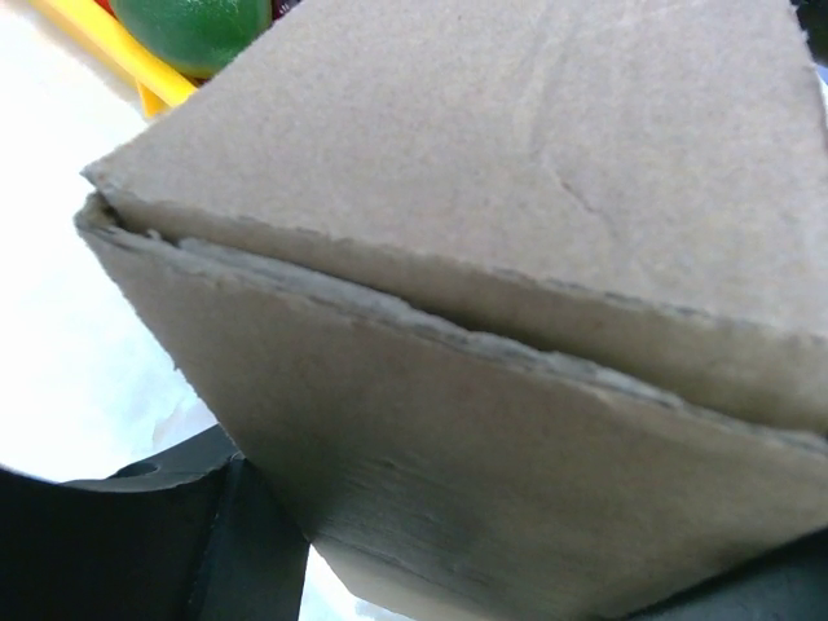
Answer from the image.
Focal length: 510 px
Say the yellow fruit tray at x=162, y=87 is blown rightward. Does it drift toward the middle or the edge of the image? The middle
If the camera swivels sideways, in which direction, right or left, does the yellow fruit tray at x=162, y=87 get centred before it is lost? Left
